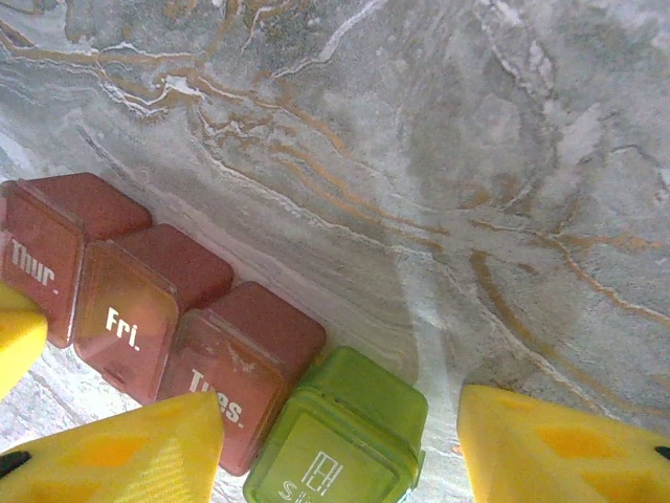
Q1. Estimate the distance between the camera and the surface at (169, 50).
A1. 9.5 centimeters

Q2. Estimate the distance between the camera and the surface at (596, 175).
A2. 7.0 centimeters

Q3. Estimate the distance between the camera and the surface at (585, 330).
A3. 7.8 centimeters

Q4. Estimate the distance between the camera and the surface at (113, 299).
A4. 9.5 centimeters

